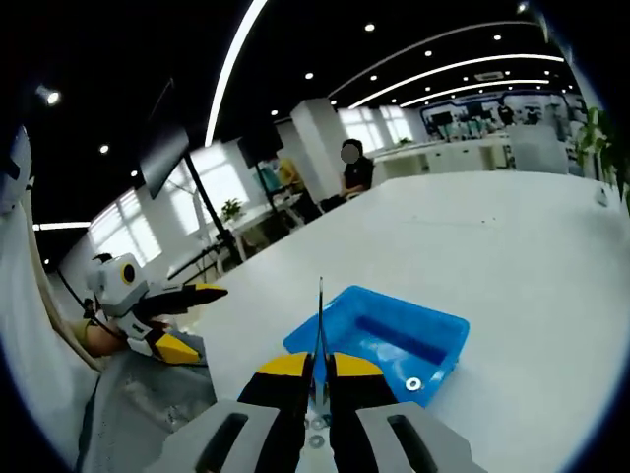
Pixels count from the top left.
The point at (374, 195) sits 0.934 m from the camera.
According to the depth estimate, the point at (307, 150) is 4.147 m from the camera.
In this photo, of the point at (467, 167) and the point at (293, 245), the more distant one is the point at (467, 167).
